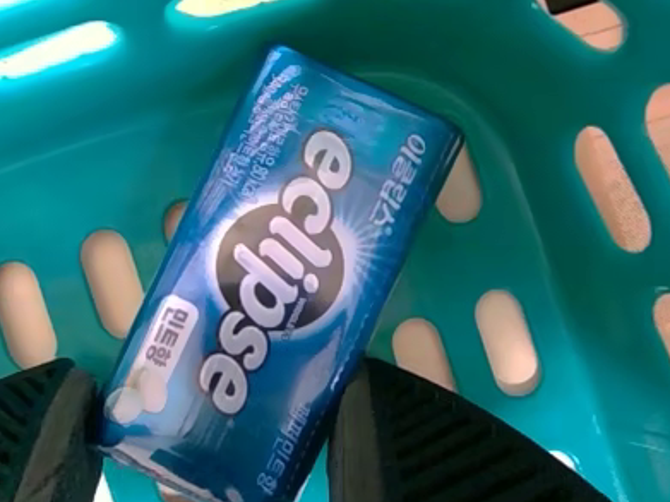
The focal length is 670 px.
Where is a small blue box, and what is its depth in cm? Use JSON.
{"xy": [251, 333], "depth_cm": 11.4}
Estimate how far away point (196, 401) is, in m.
0.114
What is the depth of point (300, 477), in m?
0.116
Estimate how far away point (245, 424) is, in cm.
11.4
